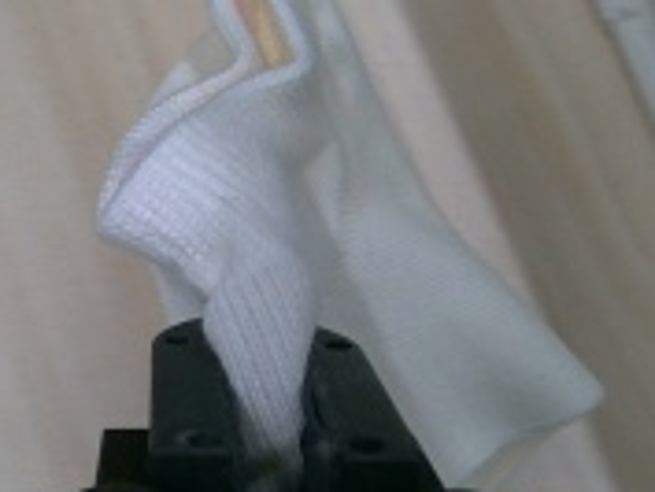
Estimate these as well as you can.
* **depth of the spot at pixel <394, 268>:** 127 millimeters
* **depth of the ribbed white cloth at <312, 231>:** 126 millimeters
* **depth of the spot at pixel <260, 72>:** 130 millimeters
